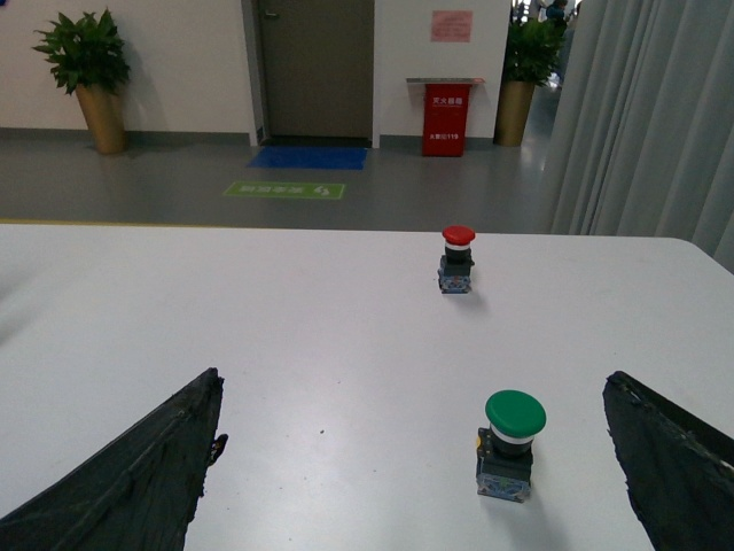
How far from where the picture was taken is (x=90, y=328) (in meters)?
0.488

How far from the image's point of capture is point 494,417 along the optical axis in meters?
0.281

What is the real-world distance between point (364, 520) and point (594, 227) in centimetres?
138.5

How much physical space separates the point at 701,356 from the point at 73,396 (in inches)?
23.53

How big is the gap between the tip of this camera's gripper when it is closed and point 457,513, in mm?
251

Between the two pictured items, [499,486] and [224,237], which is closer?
[499,486]

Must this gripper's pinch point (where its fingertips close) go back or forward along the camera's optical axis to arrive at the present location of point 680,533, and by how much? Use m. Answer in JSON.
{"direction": "back", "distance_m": 0.022}

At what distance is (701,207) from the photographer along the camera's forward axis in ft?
3.490

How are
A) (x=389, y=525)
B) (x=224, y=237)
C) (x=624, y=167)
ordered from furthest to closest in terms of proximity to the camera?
(x=624, y=167) > (x=224, y=237) > (x=389, y=525)

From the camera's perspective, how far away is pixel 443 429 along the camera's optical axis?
14.53 inches

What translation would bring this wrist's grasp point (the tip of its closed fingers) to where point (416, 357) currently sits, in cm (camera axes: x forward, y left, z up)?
(34.7, -4.0, -5.2)

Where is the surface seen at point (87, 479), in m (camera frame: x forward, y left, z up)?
(0.066, 0.041, -0.029)

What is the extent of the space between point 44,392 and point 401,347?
33.2 centimetres

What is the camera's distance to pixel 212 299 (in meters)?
0.540

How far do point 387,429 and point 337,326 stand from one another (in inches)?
5.86

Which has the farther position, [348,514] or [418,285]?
[418,285]

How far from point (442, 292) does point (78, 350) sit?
395mm

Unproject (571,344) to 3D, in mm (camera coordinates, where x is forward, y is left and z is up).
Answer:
(466, -209, -65)

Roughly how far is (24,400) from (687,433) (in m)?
0.486

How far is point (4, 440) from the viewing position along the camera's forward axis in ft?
1.181

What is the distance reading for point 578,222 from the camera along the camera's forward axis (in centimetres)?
157.7

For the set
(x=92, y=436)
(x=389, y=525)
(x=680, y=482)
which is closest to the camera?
(x=680, y=482)

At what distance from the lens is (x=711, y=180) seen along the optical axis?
3.401 feet

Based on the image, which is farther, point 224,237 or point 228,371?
point 224,237

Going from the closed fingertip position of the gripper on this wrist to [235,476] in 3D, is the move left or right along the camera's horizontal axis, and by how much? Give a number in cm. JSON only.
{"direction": "left", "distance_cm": 10.4}

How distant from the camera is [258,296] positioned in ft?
1.785

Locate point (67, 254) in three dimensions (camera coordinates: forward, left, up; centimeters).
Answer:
(63.6, 42.3, 3.8)
